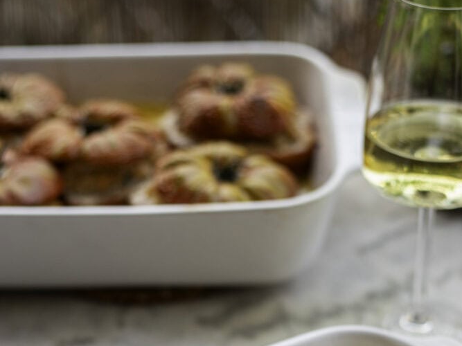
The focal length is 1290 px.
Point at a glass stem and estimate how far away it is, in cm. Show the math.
Pixel: (421, 268)
Endpoints: (418, 326), (424, 207)
Size in the image = √((424 − 418)² + (326 − 207)²) = 119 px
Real size ≈ 7.5 cm
Depth = focal length × real size / size in the image = 1290 × 7.5 / 119 = 81.3 cm
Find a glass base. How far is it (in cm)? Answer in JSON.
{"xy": [433, 322], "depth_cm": 84.2}
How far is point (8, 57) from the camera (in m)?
0.976
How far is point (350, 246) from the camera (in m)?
0.923
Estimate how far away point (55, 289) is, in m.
0.865
